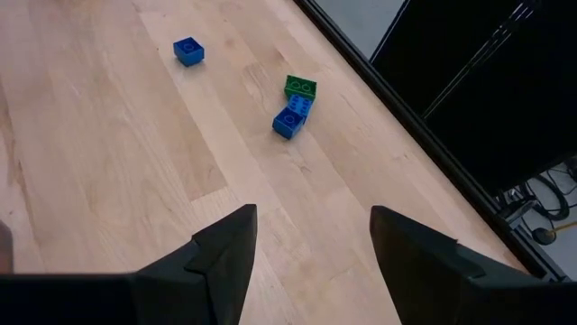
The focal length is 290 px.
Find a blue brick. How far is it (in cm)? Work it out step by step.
Location: (187, 51)
Edges: (176, 56), (202, 47)
Size in the image = √((202 − 176)² + (56 − 47)²) = 28 px
Actual size ≈ 4.1 cm
Distance from the camera = focal length × actual size ÷ size in the image = 290 × 4.1 ÷ 28 = 42.5 cm
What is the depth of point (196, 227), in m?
0.317
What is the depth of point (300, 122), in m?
0.401
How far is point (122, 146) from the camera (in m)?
0.345
